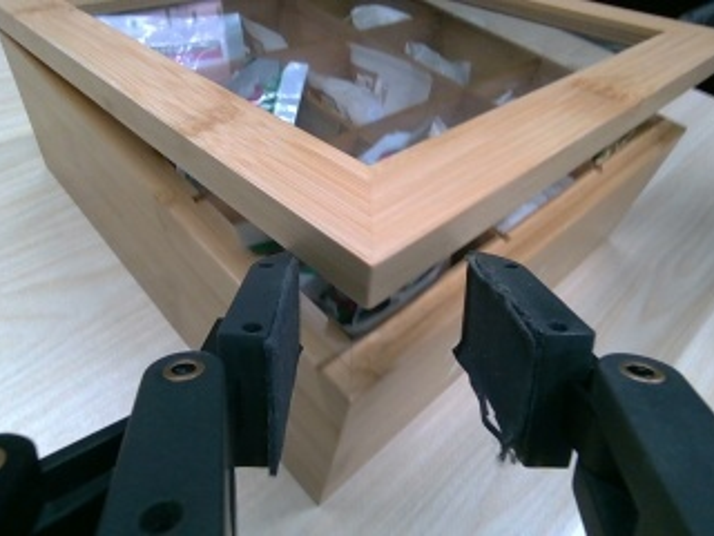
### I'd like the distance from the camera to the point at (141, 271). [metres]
It's 0.202 metres away.

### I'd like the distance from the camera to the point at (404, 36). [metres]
It's 0.280 metres away.

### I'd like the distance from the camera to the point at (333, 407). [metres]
It's 0.120 metres away.

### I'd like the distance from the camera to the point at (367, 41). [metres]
It's 0.250 metres away.

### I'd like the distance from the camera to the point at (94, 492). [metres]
It's 0.060 metres away.

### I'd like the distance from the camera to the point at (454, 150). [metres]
It's 0.109 metres away.

